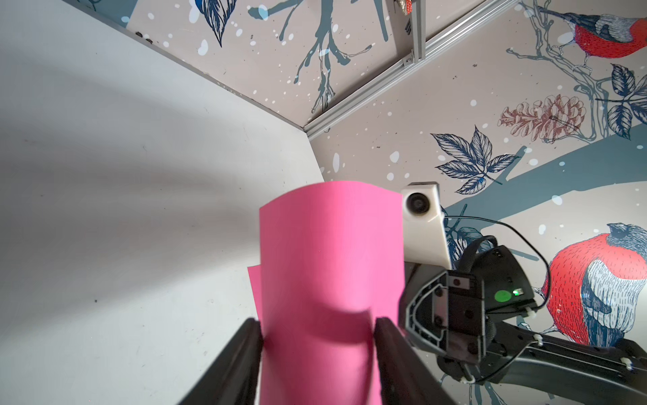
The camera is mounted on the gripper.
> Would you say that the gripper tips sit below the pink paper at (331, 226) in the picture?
yes
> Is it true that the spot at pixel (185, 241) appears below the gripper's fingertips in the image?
no
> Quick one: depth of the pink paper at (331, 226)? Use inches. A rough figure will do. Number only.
3
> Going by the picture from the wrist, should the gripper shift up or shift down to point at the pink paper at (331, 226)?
up
